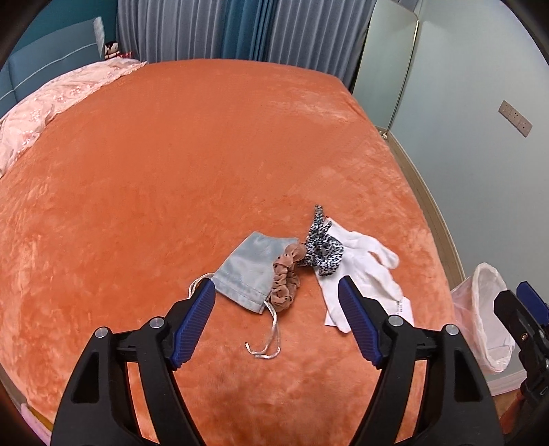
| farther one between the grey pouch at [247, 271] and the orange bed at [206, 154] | orange bed |
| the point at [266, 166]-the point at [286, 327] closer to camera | point at [286, 327] |
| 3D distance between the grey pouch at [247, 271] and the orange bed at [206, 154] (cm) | 25.8 |
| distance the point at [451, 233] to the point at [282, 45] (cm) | 189.0 |
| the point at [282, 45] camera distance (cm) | 130.5 |
